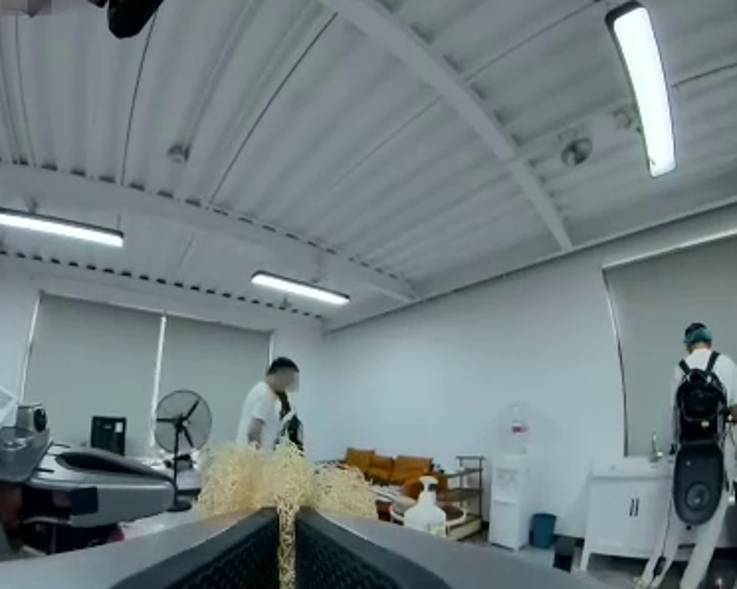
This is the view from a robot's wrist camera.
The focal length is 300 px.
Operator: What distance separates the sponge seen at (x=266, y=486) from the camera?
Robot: 8.6 cm
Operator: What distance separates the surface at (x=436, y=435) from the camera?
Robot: 326.4 cm
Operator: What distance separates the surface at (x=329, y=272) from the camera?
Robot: 294.5 cm
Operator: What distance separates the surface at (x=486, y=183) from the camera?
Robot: 228.7 cm
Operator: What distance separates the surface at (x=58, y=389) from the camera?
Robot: 207.6 cm
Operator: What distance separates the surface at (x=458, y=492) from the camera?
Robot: 265.4 cm
